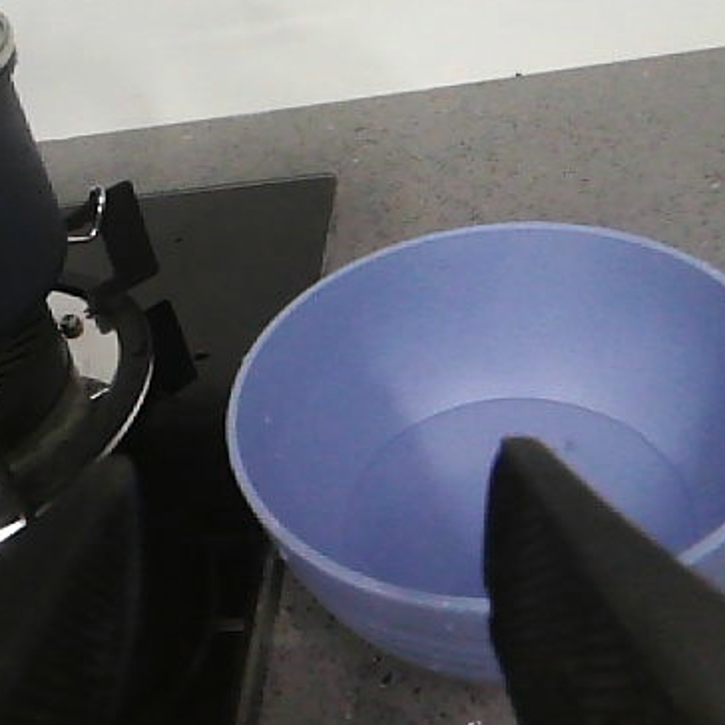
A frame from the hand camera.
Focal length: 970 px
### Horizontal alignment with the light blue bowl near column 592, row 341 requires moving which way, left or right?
Right.

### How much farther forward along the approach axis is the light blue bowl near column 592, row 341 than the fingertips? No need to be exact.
19 centimeters.

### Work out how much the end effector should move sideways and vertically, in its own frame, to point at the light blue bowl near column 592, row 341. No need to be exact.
Right: 9 centimeters, down: 7 centimeters.

